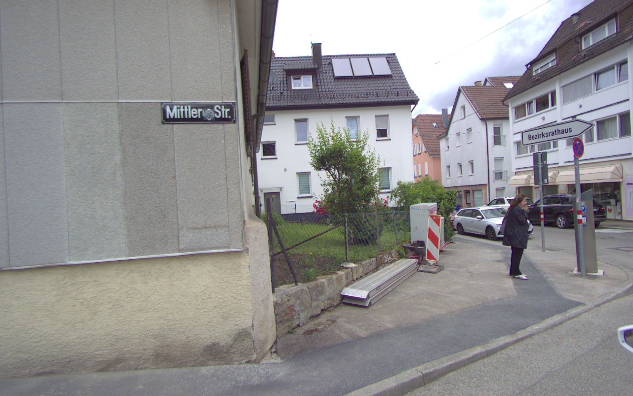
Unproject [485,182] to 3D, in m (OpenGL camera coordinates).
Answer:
(16.32, 1.71, -31.80)

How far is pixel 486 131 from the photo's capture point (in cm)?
3174

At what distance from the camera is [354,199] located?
7691mm

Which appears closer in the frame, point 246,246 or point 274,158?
point 246,246

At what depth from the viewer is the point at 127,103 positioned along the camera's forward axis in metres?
2.67

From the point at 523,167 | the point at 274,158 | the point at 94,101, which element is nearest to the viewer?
the point at 94,101

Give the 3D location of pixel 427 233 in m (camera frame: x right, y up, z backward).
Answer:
(2.57, -0.75, -7.71)

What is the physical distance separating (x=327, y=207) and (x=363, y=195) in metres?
1.00

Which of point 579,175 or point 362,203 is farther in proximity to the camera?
point 579,175

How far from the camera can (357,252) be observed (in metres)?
6.46

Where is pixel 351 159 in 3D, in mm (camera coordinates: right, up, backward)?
(753, 908, -7515)

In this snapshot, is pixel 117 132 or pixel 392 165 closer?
pixel 117 132

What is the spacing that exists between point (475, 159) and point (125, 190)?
114 feet

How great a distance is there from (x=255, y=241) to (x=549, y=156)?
2615 centimetres

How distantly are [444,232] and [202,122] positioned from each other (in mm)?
12743

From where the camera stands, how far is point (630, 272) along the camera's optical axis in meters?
7.38

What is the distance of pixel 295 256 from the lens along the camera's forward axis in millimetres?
5955

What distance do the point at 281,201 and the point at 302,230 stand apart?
29.0 ft

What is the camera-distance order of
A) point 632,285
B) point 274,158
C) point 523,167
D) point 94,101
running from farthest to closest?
1. point 523,167
2. point 274,158
3. point 632,285
4. point 94,101

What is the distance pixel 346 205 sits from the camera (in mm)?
7608

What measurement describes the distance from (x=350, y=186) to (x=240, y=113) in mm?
4179

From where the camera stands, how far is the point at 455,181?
1448 inches

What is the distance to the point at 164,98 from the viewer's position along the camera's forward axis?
8.93ft
